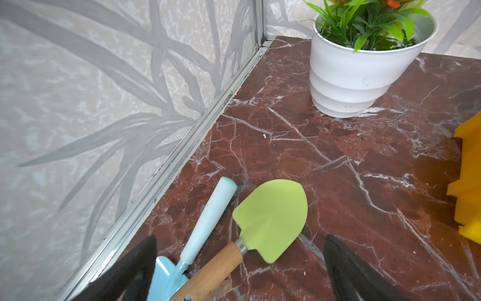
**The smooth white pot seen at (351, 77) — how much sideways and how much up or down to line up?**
right by 14.0 cm and up by 6.9 cm

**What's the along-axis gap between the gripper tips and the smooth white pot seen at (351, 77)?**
approximately 15.9 cm

